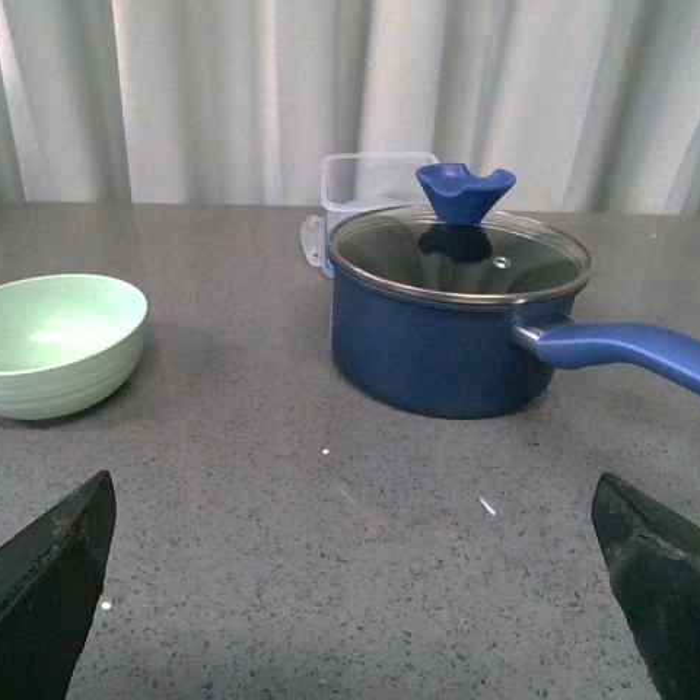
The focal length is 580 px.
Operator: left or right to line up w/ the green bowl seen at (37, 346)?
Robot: Left
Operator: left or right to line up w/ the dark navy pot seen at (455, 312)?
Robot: Right
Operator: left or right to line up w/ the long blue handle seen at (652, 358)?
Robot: Right
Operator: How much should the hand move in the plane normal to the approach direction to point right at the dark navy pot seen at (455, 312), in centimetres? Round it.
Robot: 8 centimetres right; 7 centimetres down
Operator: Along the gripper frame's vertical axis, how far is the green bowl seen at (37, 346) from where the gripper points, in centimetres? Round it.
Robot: 14 centimetres down
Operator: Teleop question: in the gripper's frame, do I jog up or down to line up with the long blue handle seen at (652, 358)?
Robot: Down
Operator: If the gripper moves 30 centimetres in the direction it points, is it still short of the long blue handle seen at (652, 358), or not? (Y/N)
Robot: N
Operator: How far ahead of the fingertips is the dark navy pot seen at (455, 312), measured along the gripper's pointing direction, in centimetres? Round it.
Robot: 22 centimetres
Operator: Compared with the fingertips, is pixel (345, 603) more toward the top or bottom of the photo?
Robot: Bottom
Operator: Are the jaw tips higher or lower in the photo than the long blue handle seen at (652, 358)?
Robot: Lower
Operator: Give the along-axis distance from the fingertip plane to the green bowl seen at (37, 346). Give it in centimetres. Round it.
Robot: 29 centimetres
